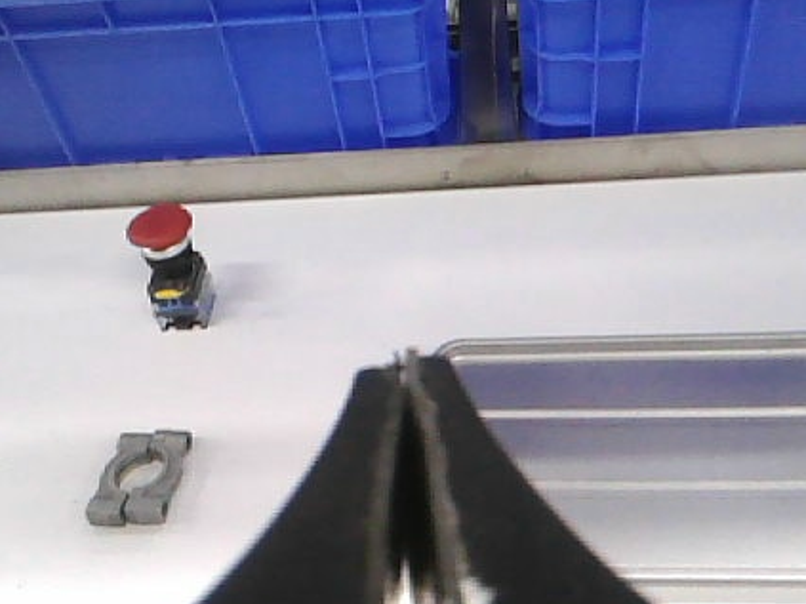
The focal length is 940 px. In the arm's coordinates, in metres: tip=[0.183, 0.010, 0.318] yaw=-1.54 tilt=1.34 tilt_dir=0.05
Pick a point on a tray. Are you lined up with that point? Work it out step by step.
Tray: at (700, 456)
Where the gripper would land if it went straight down: below the image
Error right in the image ≈ 0.108 m
Error up in the image ≈ 0.229 m
Image right, in the arm's axes = (cos(yaw), sin(yaw)) = (cos(-1.54), sin(-1.54)) = (0.031, -1.000)
Image up, in the arm's axes = (-sin(yaw), cos(yaw)) = (1.000, 0.031)
Move = error right × image right + error up × image up = 0.108 × (0.031, -1.000) + 0.229 × (1.000, 0.031) = (0.232, -0.101) m
Goal = tip + move = (0.183, 0.010) + (0.232, -0.101) = (0.415, -0.091) m
Length of the move = √(0.232² + (-0.101)²) = 0.253 m
Lined up (within 0.02 m)? 0.253 ≥ 0.02, so no
